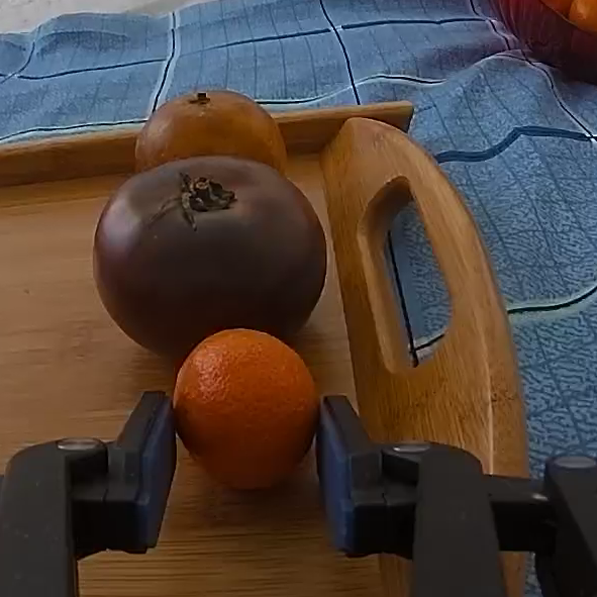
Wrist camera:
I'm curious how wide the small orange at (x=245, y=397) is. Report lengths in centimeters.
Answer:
It measures about 2.9 centimeters.
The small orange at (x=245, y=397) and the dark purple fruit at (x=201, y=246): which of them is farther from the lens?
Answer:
I'd go with the dark purple fruit.
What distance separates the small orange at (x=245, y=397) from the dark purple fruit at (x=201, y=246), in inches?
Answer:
roughly 2.5 inches
